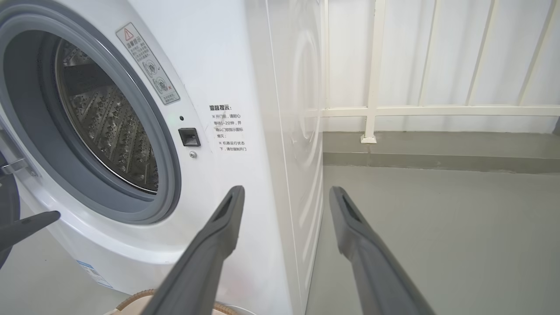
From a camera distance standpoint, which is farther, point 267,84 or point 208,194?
point 208,194

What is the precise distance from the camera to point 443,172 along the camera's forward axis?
91.2cm

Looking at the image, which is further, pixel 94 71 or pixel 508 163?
pixel 508 163

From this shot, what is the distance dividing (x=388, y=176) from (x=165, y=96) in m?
0.936

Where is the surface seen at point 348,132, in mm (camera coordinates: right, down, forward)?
(366, -129, 1107)

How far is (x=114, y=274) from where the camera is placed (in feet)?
1.584

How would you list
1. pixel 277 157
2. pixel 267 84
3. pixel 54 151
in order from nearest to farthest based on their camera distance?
1. pixel 267 84
2. pixel 277 157
3. pixel 54 151

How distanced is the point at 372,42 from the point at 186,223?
0.919m

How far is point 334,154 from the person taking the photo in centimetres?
99.6

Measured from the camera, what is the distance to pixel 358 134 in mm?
1082

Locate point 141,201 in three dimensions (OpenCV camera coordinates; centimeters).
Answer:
(-26.3, 8.5, 41.6)

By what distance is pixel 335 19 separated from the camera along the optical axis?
89.7 cm

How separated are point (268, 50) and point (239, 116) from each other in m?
0.064

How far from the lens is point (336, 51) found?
0.952 metres

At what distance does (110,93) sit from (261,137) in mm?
513

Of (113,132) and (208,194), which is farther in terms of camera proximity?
(113,132)

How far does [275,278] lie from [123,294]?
53.0 cm

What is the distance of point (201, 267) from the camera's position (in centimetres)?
6.3

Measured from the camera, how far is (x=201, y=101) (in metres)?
0.196

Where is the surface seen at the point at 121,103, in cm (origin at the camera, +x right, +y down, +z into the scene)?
(-39.7, -13.8, 54.0)

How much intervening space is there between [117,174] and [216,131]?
15.30 inches

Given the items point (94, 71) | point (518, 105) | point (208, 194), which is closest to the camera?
point (208, 194)

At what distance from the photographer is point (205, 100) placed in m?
0.194
